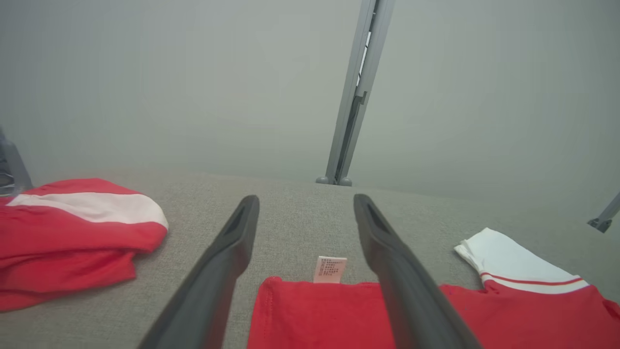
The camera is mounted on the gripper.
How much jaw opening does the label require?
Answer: Width-wise, the label comes in at 2.7 centimetres.
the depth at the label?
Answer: The scene depth at the label is 22.6 centimetres.
